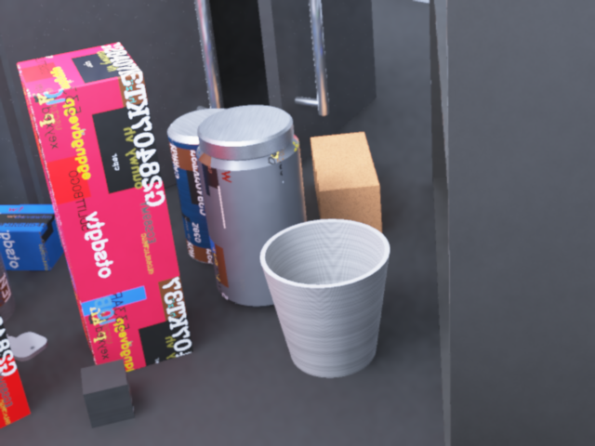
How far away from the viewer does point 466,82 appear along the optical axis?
297mm

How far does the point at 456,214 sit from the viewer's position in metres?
0.322

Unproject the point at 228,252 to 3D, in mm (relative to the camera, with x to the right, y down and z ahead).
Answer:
(-53, 23, 702)

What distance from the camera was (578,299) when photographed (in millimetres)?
334

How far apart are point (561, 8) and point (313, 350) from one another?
38.7 cm

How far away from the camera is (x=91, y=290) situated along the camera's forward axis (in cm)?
62.9

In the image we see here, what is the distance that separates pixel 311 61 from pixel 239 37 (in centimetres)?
22.7

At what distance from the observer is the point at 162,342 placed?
0.669 m

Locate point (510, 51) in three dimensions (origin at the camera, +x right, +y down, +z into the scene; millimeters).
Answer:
(68, -55, 291)

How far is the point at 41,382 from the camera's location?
2.193ft

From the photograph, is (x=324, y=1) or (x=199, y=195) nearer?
(x=199, y=195)

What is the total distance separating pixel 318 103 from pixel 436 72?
12.8 cm

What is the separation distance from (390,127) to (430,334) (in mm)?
382

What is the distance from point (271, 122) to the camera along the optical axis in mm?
681

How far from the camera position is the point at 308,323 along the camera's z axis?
61.4 cm

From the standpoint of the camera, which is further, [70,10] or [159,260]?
[70,10]

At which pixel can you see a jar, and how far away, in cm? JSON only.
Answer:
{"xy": [248, 193], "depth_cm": 66.9}

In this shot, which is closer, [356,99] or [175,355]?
[175,355]
